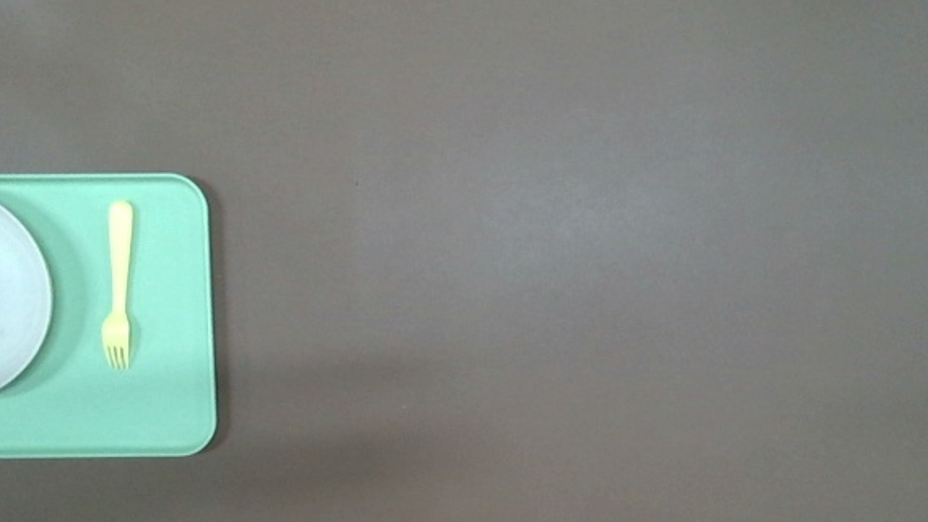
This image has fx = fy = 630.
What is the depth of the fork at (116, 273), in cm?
59.2
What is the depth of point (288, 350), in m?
0.601
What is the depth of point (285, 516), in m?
0.614
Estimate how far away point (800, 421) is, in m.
0.612
